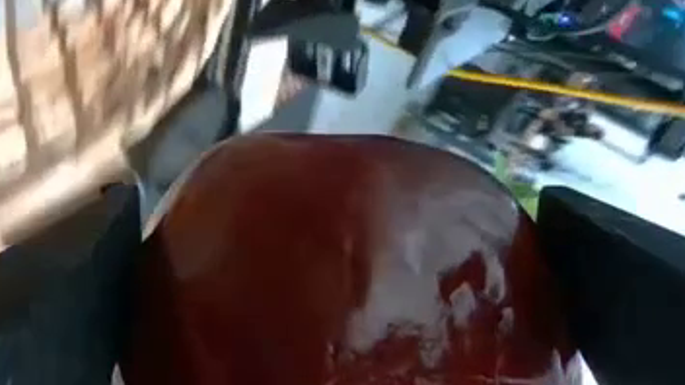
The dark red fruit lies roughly 1.1 inches from the fingertips.
